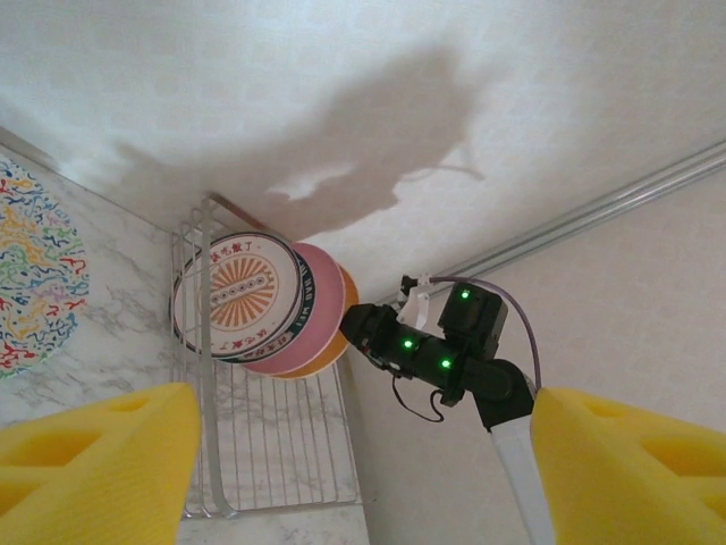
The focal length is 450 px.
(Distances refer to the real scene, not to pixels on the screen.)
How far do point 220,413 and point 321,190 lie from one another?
0.340m

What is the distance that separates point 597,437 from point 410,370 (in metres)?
0.484

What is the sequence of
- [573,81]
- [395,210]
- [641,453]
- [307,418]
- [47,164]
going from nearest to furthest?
1. [641,453]
2. [47,164]
3. [573,81]
4. [395,210]
5. [307,418]

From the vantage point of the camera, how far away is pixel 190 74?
0.459 m

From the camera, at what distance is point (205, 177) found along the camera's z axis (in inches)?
22.96

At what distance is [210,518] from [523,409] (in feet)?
1.219

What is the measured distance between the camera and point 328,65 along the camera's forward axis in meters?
0.479

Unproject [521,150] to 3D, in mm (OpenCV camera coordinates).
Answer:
(236, -177, 654)

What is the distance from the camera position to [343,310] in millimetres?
599

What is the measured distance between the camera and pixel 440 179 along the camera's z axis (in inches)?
26.66

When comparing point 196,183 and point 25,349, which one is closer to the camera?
point 25,349

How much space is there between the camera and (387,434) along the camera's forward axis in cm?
88.7

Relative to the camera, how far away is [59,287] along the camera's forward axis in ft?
1.491

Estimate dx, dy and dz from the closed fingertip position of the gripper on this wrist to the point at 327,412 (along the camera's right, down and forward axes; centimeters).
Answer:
(-6.5, 23.4, 72.9)

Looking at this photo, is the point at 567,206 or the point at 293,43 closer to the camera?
the point at 293,43

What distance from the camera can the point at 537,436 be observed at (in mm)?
93

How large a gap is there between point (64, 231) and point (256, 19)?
0.306 m

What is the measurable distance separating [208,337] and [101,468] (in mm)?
439

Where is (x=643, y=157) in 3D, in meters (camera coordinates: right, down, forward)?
(0.471, -0.189, 0.733)

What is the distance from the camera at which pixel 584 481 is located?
0.241 ft

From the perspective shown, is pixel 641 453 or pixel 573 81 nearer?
pixel 641 453

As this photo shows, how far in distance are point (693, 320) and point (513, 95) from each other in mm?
472

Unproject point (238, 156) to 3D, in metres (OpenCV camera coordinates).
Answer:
(-0.156, -0.145, 0.562)

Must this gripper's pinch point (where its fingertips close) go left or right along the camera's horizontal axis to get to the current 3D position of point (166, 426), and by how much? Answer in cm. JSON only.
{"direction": "left", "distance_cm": 3.7}

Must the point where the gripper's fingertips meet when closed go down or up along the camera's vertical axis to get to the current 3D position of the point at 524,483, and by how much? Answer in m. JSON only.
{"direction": "down", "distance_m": 0.177}

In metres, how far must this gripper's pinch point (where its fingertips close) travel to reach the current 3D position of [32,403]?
0.440

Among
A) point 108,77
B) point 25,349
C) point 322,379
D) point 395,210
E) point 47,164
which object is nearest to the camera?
point 25,349
